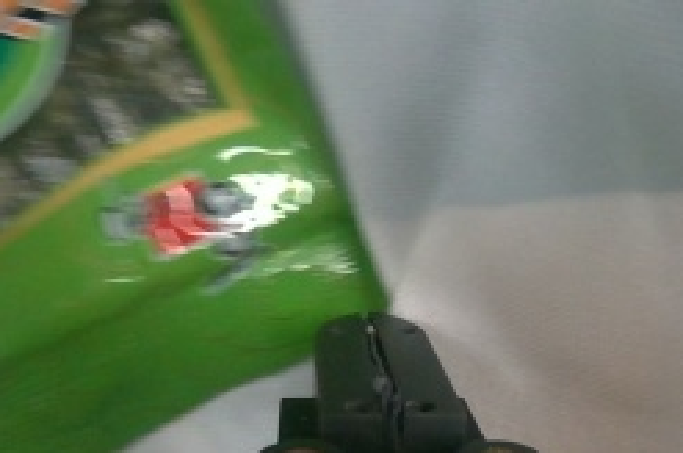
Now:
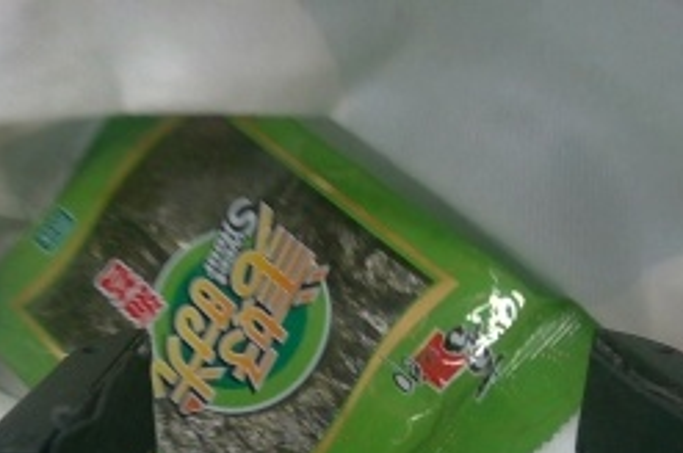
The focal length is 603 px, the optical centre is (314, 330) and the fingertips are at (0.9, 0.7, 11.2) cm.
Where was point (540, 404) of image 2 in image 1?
[283, 328]
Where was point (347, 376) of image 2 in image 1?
[36, 180]
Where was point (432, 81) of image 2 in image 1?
out of view
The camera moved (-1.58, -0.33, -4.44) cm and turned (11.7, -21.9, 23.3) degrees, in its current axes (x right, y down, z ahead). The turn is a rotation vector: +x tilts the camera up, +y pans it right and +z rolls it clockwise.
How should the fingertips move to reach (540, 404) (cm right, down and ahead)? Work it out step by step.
In image 1: (283, 328)
Lens distortion: small
With the camera's turn undone = (283, 328) rotated by (-11.7, 21.9, -23.3) degrees = (546, 418)
Shift in y = 418 - 404 = 14 px
Pixels from centre = 418 - 330 = 88 px
Depth = (focal length * move down - pixels from centre * move ahead) / shift = (603 * (-0.33) - 88 * (-4.44)) / 14 = (-198.99 - (-390.72)) / 14 = 191.73 / 14 = 13.7 cm
Right of the camera = (x - centre x) * depth / focal length = (540 - 314) * 13.7 / 603 = 5.1 cm
Down from the camera = (y - centre y) * depth / focal length = (404 - 330) * 13.7 / 603 = 1.7 cm
From the fingertips = (right, down, depth) - fingertips = (5.1, 1.7, 13.7) - (0.9, 0.7, 11.2) = (4.2, 1.0, 2.5) cm
Would the fingertips close on that exact spot? no
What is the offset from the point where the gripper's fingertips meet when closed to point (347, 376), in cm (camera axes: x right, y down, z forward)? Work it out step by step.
In image 1: (36, 180)
Lens distortion: small
With the camera's turn undone = (36, 180) rotated by (-11.7, 21.9, -23.3) degrees = (273, 377)
Shift in x = 273 - 347 = -74 px
Pixels from centre = 273 - 314 = -41 px
Depth = (focal length * move right - pixels from centre * move ahead) / shift = (603 * (-1.58) - (-41) * (-4.44)) / (-74) = (-952.74 - 182.04) / (-74) = -1134.78 / (-74) = 15.3 cm
Right of the camera = (x - centre x) * depth / focal length = (347 - 314) * 15.3 / 603 = 0.8 cm
Down from the camera = (y - centre y) * depth / focal length = (376 - 330) * 15.3 / 603 = 1.2 cm
From the fingertips = (right, down, depth) - fingertips = (0.8, 1.2, 15.3) - (0.9, 0.7, 11.2) = (-0.1, 0.5, 4.1) cm
Would the fingertips close on that exact spot? no
